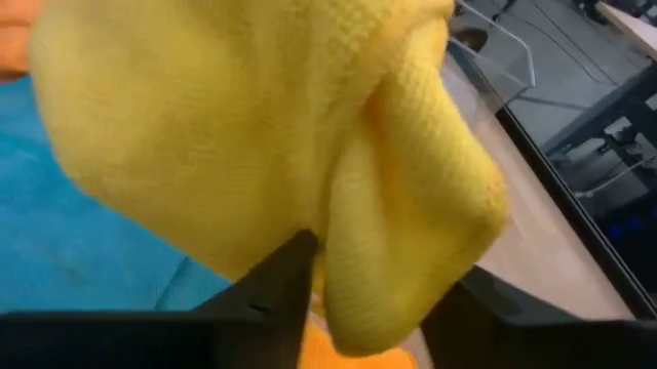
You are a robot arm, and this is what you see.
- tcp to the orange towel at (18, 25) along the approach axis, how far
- 19.7 cm
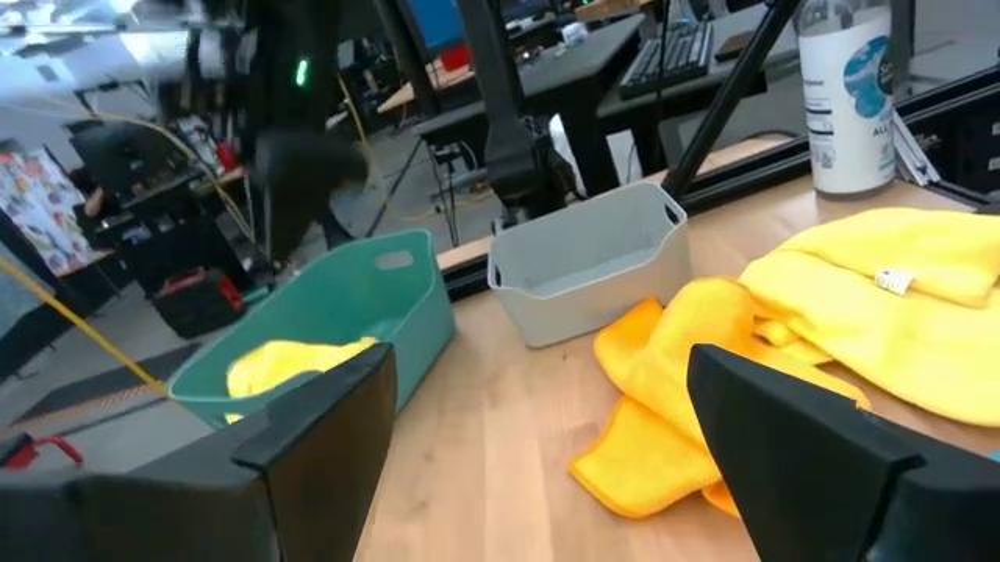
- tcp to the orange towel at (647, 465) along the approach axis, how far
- 16.7 cm
